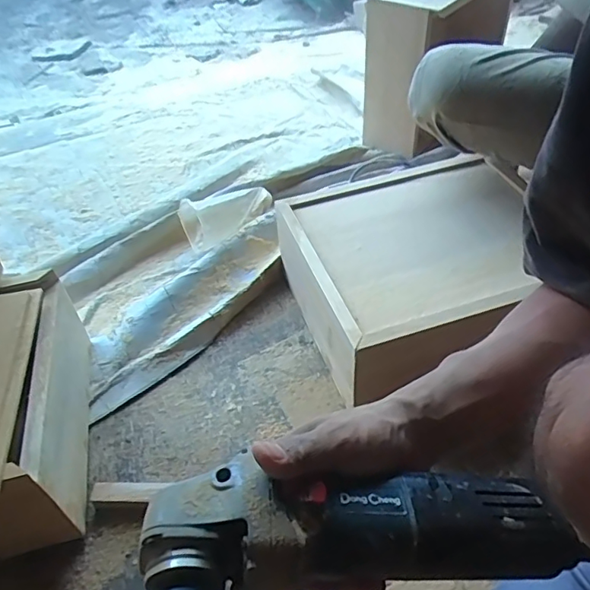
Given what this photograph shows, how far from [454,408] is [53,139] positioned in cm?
122.3

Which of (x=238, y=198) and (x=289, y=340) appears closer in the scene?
(x=289, y=340)

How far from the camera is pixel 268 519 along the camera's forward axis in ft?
0.899

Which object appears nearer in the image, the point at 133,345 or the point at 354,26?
the point at 133,345

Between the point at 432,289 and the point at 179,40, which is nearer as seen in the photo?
the point at 432,289

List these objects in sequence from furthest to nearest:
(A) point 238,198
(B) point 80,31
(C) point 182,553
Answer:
1. (B) point 80,31
2. (A) point 238,198
3. (C) point 182,553

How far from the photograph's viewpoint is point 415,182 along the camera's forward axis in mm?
786

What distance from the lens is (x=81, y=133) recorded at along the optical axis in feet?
4.183

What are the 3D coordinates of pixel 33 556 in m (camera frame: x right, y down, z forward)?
(-0.289, 0.289, 0.572)

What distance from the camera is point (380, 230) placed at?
72.1 centimetres

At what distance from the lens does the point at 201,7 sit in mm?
2168

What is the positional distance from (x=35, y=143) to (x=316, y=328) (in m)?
0.950

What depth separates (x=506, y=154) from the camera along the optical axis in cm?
68.2

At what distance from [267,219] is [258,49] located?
1.205 m

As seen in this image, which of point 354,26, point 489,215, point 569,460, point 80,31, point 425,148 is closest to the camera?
point 569,460

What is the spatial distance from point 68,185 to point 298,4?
1.389 metres

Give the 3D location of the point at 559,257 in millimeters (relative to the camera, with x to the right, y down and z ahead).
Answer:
(195, -28, 382)

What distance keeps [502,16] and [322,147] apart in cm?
45.4

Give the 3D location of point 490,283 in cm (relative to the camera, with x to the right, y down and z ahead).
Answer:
(23.9, -1.3, 63.3)

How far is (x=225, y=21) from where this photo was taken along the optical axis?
6.599 feet

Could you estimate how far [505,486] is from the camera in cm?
33.1

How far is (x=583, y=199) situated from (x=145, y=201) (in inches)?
33.70

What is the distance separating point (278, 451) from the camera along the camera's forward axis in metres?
0.281
